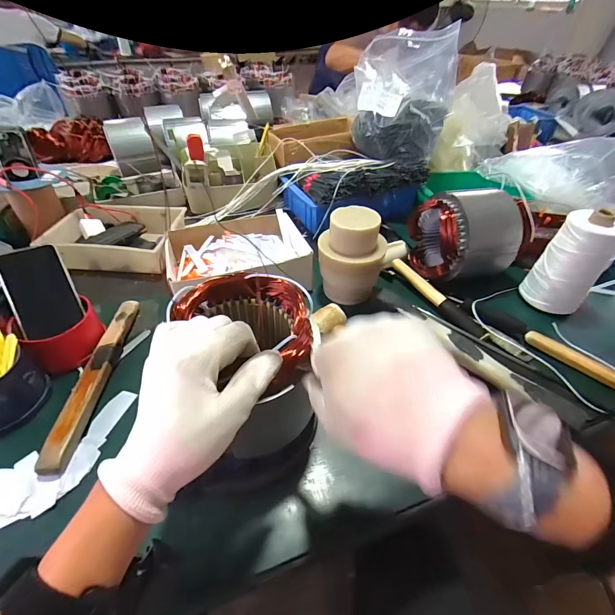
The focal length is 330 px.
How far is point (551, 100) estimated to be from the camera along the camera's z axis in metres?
1.641

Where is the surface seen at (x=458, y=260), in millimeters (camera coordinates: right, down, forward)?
(255, -80, 555)

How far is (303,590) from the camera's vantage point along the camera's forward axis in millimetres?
748

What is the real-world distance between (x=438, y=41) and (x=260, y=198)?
0.506 m

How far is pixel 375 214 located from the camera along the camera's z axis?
1.676 feet

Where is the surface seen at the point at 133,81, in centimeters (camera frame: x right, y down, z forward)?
(-67.2, -87.1, 126.8)

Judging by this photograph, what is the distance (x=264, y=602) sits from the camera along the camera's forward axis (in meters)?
0.732

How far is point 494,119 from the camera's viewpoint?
3.060ft

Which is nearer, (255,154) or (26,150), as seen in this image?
(26,150)

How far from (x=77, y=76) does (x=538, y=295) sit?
68.06 inches

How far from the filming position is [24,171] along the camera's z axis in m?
0.651

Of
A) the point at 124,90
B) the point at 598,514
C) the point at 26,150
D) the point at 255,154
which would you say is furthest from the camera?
the point at 124,90

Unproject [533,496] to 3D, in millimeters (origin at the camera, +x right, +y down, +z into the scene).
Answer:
(107, 90, 156)

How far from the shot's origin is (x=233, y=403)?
0.742 feet

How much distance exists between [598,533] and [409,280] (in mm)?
490

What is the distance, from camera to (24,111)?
3.975 ft

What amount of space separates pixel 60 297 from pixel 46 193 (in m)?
0.349

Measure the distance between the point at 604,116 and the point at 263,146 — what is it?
57.68 inches

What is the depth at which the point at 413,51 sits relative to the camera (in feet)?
2.423

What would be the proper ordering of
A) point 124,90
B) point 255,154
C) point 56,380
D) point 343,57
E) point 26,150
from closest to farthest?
point 56,380 < point 26,150 < point 255,154 < point 124,90 < point 343,57

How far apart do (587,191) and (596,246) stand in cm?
37.5

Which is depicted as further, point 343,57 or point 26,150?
point 343,57

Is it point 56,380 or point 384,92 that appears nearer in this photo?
point 56,380
